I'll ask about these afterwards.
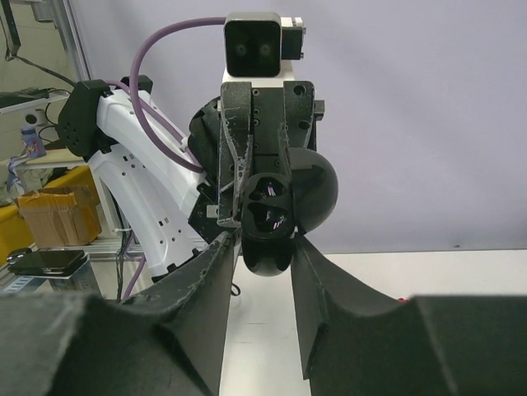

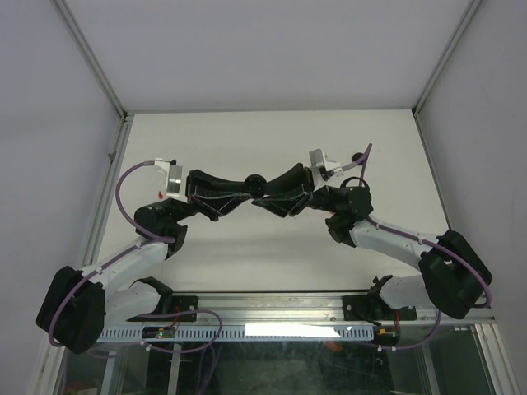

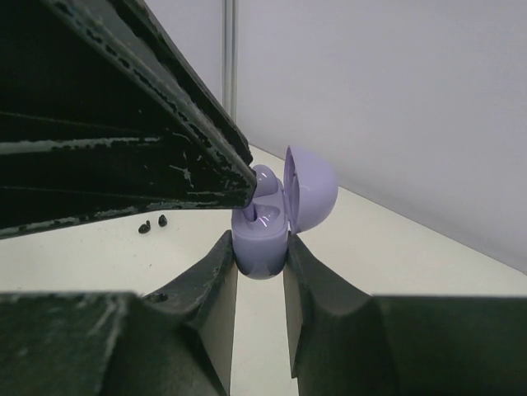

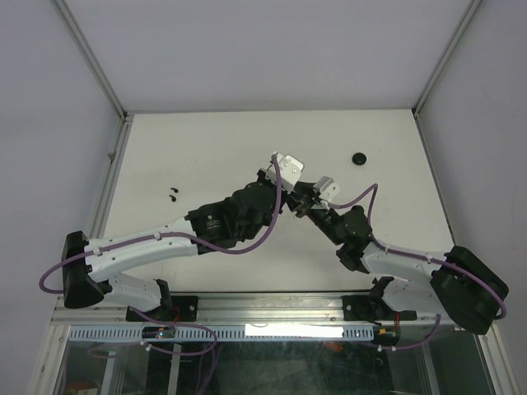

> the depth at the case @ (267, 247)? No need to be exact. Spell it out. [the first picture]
one hundred nineteen millimetres
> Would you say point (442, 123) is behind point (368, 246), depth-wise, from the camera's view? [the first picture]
nope
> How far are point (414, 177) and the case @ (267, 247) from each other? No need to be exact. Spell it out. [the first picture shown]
six hundred ninety-nine millimetres
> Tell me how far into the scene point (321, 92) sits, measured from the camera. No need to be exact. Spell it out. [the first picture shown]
six hundred sixty-five millimetres
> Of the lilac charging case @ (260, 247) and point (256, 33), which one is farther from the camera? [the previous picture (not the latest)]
point (256, 33)
